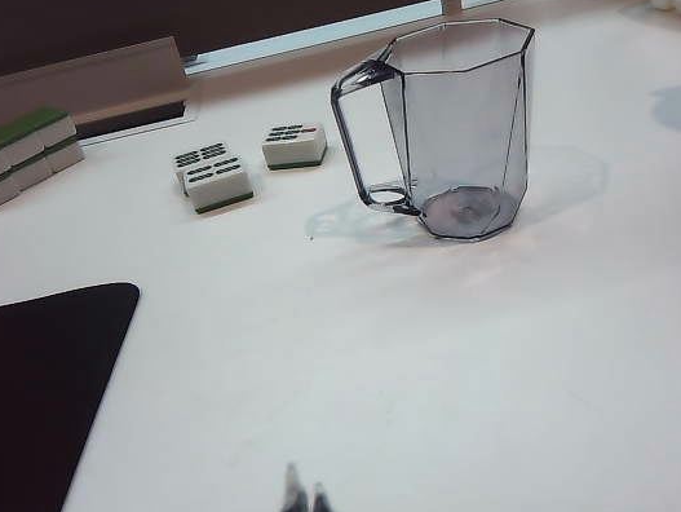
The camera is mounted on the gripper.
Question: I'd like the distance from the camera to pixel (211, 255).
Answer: 38.3 cm

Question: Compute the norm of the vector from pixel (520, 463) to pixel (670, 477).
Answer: 5.2 cm

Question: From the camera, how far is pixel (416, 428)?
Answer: 24.2 cm

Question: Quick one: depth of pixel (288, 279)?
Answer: 34.5 cm

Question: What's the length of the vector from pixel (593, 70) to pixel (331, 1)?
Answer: 31.4 cm

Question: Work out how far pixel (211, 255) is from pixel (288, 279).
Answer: 6.7 cm

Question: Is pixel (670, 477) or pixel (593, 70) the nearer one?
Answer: Pixel (670, 477)

